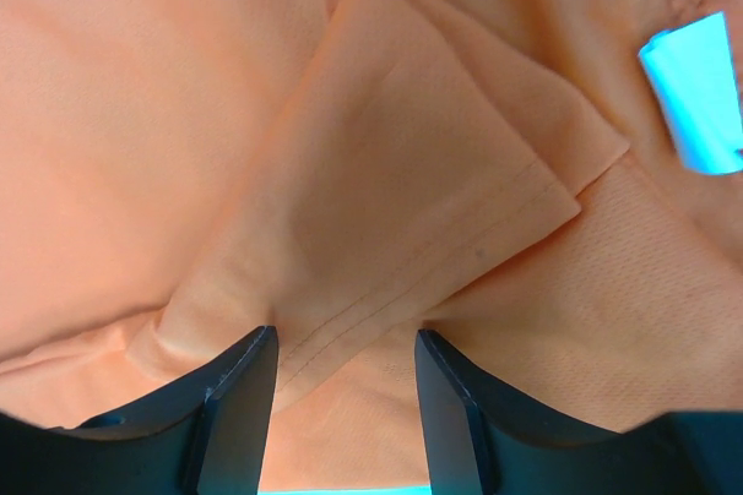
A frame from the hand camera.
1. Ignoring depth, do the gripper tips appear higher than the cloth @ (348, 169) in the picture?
No.
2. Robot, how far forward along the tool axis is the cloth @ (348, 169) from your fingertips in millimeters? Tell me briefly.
I'd say 17 millimeters.
